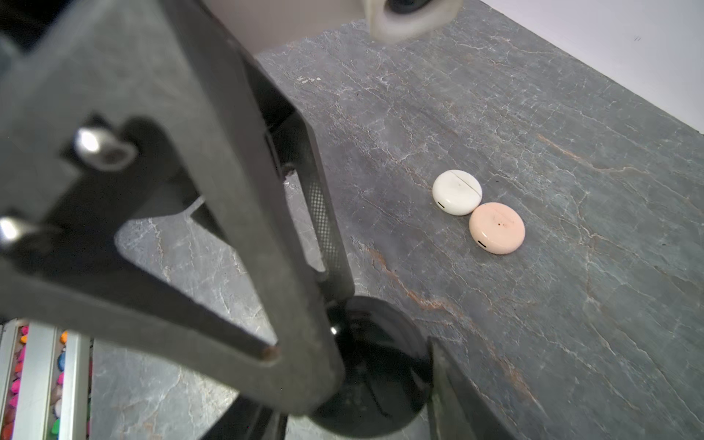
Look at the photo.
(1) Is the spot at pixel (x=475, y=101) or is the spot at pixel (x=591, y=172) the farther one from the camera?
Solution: the spot at pixel (x=475, y=101)
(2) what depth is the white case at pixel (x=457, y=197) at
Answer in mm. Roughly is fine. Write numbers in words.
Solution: two hundred fifty-two millimetres
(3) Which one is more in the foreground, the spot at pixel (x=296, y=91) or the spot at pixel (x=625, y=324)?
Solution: the spot at pixel (x=625, y=324)
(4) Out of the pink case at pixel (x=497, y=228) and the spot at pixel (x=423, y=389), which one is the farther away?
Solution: the pink case at pixel (x=497, y=228)
